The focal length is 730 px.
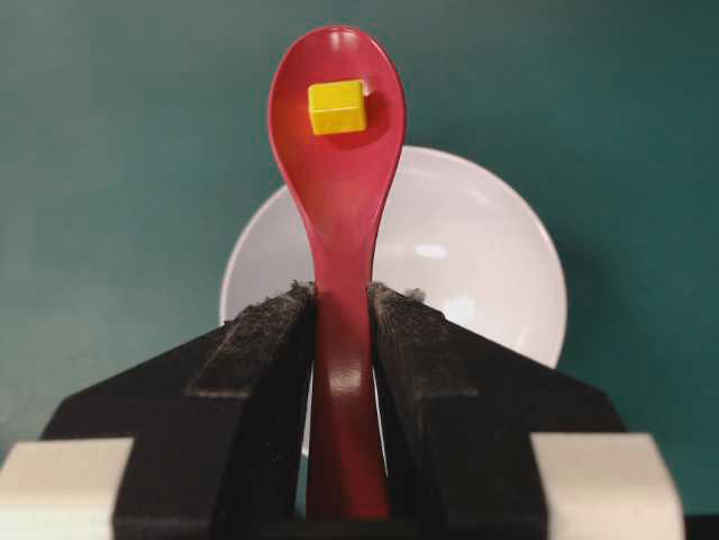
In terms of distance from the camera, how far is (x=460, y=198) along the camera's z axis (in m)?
0.36

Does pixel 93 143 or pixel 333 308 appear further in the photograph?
pixel 93 143

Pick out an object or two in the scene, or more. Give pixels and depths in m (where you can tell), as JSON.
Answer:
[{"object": "bowl", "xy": [473, 260], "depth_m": 0.371}, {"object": "block", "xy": [335, 108]}, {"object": "spoon", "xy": [337, 191]}]

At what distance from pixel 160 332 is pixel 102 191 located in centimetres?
10.1

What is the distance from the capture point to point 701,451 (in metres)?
0.35

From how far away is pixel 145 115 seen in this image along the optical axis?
458 millimetres

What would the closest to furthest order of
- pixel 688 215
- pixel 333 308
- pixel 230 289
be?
pixel 333 308
pixel 230 289
pixel 688 215

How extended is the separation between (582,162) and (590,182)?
0.044 feet

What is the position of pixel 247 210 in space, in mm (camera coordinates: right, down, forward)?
(-62, -41, 425)

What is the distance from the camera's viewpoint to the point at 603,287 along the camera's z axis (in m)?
0.39

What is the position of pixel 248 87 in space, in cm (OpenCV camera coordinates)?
(-6.6, -12.1, 45.5)

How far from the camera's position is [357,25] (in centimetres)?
46.1

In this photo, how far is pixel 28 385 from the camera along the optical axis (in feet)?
1.32

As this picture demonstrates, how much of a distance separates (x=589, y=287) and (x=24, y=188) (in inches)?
13.33

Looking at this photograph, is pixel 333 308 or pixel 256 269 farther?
pixel 256 269

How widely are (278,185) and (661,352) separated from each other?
0.750 feet

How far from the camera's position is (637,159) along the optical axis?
40.9cm

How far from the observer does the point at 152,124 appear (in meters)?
0.46
